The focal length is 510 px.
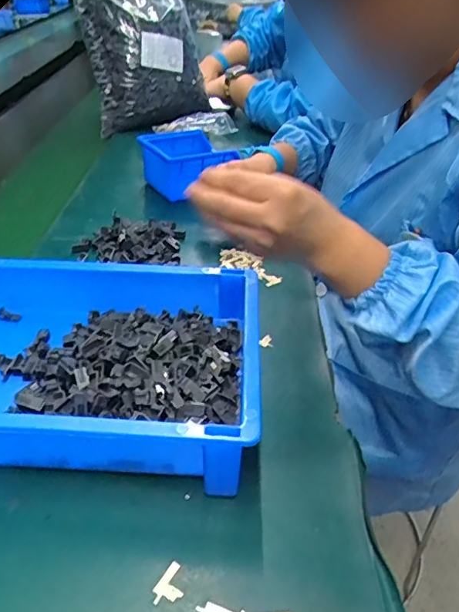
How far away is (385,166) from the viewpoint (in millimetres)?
573

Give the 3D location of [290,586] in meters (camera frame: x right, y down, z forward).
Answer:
(0.039, 0.181, 0.335)

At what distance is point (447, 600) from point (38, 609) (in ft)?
3.21

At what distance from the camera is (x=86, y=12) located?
3.132 ft

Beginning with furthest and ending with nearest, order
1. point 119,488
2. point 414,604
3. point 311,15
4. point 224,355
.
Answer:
point 414,604, point 311,15, point 224,355, point 119,488

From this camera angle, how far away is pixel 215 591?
32.5 cm

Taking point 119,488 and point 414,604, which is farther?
point 414,604

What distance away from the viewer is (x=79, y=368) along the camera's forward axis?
43.0cm

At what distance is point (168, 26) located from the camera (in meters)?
1.00

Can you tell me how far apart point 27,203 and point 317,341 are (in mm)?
500

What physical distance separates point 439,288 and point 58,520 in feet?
1.09

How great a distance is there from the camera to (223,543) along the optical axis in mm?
354

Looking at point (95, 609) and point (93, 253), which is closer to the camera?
point (95, 609)

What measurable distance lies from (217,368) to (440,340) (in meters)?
0.19

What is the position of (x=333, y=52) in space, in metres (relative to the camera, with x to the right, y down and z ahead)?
(0.130, -0.317, 0.630)

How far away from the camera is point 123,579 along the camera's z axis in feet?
1.07

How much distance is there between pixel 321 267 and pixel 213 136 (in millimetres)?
700

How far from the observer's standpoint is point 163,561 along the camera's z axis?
0.34 metres

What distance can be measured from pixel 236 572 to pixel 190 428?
9.7 cm

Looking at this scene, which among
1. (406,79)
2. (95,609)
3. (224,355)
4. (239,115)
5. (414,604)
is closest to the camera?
(95,609)

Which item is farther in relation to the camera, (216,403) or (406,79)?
(406,79)

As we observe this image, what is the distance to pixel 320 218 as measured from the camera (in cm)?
40.1

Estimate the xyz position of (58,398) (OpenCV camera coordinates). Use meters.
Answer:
(-0.140, 0.075, 0.421)
